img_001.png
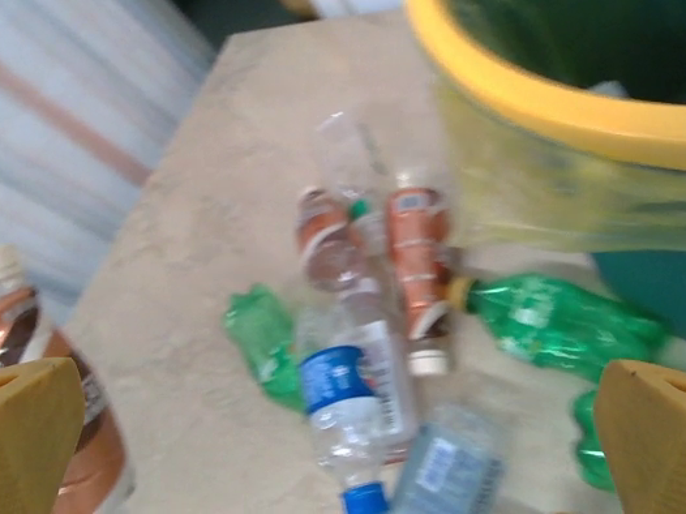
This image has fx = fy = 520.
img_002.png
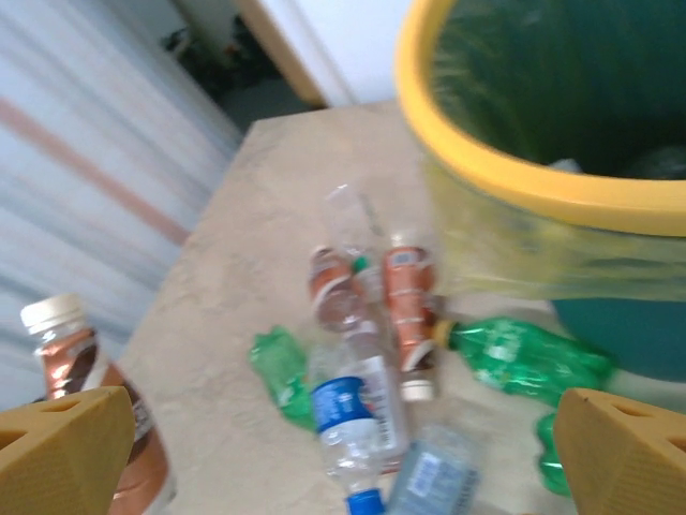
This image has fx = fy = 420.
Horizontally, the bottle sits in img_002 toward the right.
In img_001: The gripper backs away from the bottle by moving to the left.
